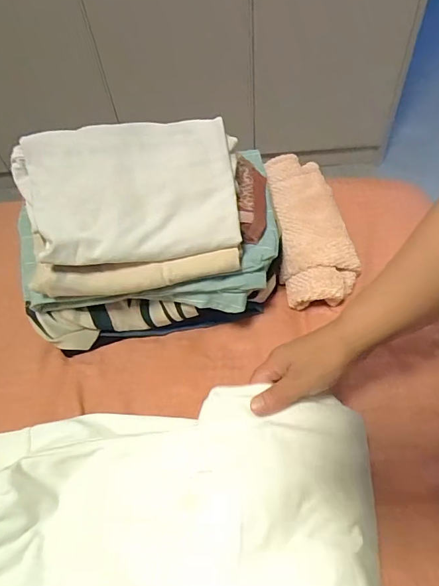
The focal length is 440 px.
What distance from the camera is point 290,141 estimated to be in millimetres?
1454

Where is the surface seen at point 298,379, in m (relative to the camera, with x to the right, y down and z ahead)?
(0.073, 0.080, 0.406)

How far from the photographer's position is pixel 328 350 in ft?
1.288

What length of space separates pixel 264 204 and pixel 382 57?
0.944 meters

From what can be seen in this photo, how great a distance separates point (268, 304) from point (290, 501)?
271 mm

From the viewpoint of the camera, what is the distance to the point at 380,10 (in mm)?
1003

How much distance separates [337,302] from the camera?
0.587 meters

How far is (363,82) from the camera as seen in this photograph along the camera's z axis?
1.293 meters

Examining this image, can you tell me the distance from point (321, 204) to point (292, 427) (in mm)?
331

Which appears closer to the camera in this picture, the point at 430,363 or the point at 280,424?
the point at 280,424

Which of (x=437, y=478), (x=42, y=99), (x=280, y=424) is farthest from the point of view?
(x=42, y=99)

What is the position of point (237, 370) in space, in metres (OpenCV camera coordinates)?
(0.024, 0.100, 0.565)

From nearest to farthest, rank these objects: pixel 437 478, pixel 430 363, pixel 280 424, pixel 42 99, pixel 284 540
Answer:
pixel 284 540, pixel 280 424, pixel 437 478, pixel 430 363, pixel 42 99

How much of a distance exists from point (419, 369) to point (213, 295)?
267 mm

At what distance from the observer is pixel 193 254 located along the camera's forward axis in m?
0.487

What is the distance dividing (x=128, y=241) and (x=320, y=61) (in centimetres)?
91.7

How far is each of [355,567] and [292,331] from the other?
0.929 ft

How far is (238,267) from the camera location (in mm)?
501

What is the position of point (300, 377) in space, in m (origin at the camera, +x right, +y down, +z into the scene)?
(0.075, 0.078, 0.406)

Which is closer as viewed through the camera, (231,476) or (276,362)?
(231,476)

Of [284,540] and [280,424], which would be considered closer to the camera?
[284,540]

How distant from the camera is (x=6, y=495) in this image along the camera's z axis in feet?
1.422

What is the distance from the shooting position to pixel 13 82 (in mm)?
1214
